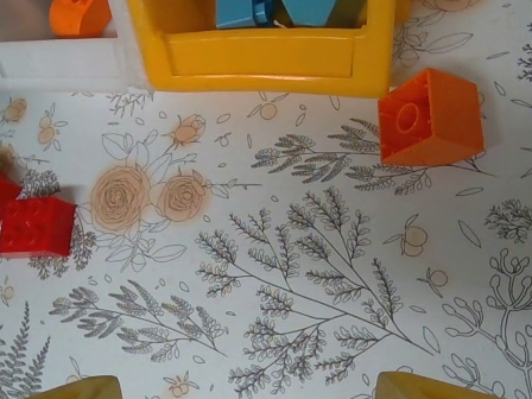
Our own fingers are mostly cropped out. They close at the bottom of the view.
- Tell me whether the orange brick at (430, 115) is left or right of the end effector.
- Right, I think.
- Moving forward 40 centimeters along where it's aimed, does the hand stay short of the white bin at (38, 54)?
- no
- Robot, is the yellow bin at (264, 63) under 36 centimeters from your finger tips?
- yes
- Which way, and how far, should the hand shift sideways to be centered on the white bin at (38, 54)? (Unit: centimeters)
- Just about 11.4 centimeters left.
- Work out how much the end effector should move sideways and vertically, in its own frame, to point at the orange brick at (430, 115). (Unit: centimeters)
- It's 7.5 centimeters right and 3.1 centimeters up in the gripper's frame.
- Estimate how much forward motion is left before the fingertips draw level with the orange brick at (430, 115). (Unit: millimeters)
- 115 millimeters.
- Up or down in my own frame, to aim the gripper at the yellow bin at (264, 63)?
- In gripper coordinates, pointing straight at the yellow bin at (264, 63) requires the gripper to move up.
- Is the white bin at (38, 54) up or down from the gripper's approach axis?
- In gripper coordinates, the vertical direction toward the white bin at (38, 54) is up.
